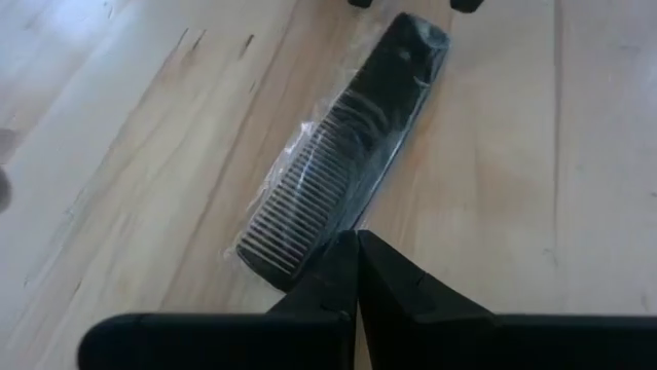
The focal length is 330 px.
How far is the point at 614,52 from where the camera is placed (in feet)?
0.445

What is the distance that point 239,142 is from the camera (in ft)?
0.437

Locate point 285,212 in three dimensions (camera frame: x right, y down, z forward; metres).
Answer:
(-0.014, 0.009, 0.109)

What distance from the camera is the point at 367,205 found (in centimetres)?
11.3

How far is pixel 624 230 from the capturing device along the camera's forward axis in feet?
0.341

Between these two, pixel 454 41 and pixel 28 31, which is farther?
pixel 28 31

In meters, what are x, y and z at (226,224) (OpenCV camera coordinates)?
(-0.036, 0.014, 0.117)

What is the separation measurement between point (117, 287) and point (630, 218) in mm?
172

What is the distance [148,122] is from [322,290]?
0.122 metres

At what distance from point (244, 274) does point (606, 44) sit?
171 millimetres

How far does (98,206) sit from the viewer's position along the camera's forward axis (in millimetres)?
129

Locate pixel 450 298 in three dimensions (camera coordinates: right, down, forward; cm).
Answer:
(2.3, 2.2, 6.3)

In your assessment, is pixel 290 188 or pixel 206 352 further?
pixel 290 188

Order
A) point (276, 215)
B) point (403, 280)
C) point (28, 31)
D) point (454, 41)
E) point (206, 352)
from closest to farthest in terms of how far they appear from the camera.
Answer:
point (206, 352) < point (403, 280) < point (276, 215) < point (454, 41) < point (28, 31)

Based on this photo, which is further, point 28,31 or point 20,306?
point 28,31

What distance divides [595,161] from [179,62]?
0.180 meters

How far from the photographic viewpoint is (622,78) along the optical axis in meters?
0.129

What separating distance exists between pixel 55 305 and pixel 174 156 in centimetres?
6.5

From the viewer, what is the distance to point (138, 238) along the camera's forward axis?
121 mm

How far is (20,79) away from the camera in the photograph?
0.550ft

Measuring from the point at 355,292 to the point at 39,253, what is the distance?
0.127m

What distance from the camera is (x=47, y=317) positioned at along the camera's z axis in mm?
112

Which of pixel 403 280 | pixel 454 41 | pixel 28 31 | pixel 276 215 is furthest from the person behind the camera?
pixel 28 31
